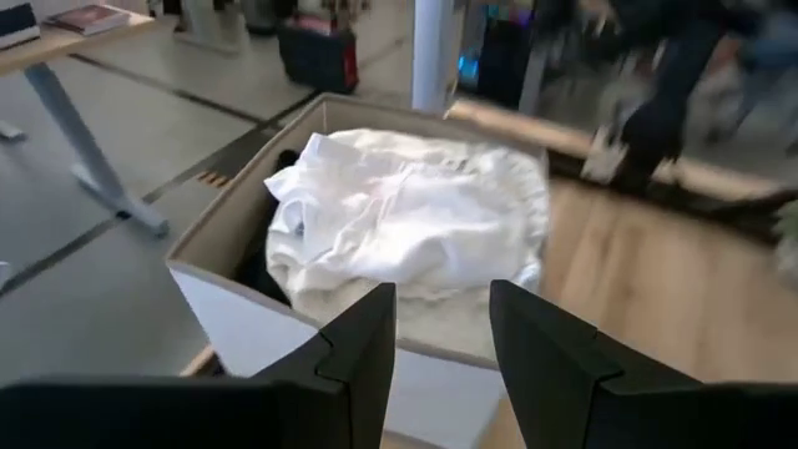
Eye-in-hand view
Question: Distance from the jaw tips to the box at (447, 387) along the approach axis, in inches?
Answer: It's 6.3 in.

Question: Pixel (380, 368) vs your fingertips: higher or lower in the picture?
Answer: Pixel (380, 368) is lower in the picture.

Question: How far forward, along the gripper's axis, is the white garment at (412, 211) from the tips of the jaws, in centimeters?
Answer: About 24.5 cm, forward only.

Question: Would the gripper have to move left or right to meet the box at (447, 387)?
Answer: The answer is right.

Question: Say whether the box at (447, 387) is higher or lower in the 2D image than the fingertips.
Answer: The box at (447, 387) is lower in the 2D image.

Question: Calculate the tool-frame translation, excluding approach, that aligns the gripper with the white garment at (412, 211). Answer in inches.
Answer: Go 0.1 in to the left and 2.1 in down.

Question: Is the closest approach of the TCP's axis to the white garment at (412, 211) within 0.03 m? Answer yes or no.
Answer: no

